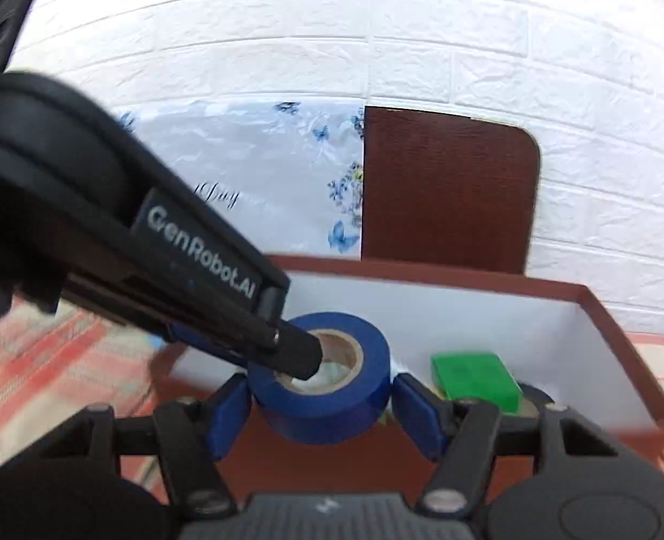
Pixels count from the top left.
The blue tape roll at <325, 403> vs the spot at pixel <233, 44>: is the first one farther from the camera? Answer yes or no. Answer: no
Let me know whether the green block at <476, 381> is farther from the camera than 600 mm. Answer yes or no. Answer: no
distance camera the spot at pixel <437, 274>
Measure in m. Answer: about 0.319 m
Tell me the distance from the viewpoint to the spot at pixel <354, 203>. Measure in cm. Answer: about 46.4 cm
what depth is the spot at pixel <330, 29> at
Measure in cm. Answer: about 42.3 cm
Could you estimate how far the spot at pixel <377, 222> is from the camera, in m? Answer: about 0.467 m
